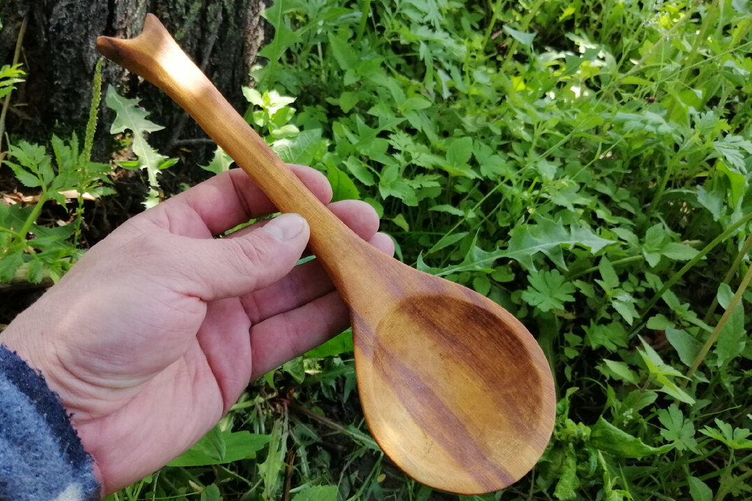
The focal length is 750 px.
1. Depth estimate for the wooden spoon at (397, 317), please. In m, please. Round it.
0.31 meters
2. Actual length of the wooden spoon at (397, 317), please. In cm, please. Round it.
23 centimeters
